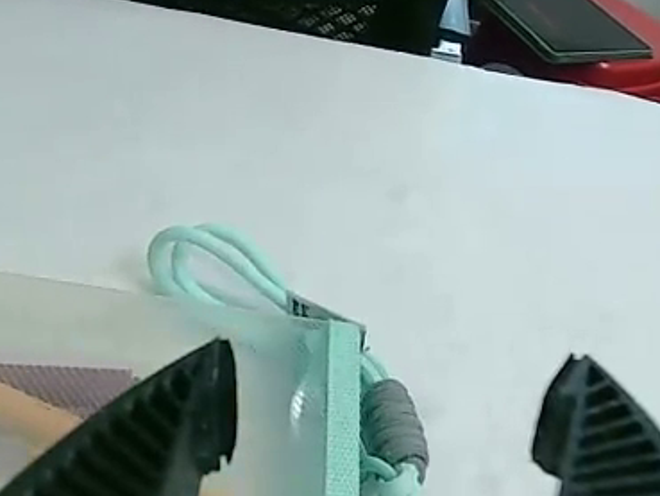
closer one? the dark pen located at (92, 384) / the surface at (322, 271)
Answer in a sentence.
The dark pen located at (92, 384) is in front.

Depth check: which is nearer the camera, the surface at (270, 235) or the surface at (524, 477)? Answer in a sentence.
That's the surface at (524, 477).

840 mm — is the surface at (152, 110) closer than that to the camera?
yes

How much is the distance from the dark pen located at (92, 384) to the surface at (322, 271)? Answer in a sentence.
It comes to 111 mm.

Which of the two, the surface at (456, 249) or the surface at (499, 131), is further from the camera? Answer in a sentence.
My answer is the surface at (499, 131).

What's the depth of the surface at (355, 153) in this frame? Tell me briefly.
Somewhere near 406 mm.

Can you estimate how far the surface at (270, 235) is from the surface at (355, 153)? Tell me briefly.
Roughly 84 mm.

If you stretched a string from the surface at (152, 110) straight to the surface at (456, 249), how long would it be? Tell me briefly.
Straight line: 166 mm.

